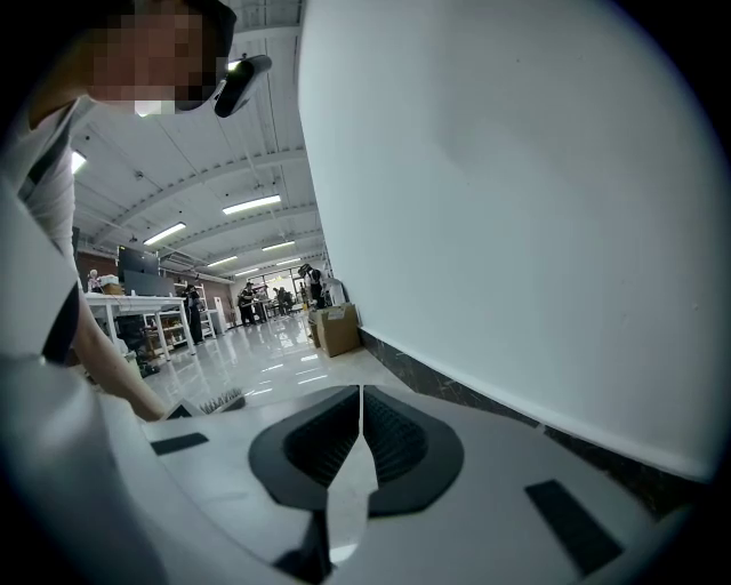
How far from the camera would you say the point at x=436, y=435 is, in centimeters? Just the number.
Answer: 5.1
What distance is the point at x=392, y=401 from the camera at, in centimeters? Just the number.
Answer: 8.0
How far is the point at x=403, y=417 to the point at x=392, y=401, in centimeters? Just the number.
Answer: 1.4
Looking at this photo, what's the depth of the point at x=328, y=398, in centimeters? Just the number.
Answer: 8.3
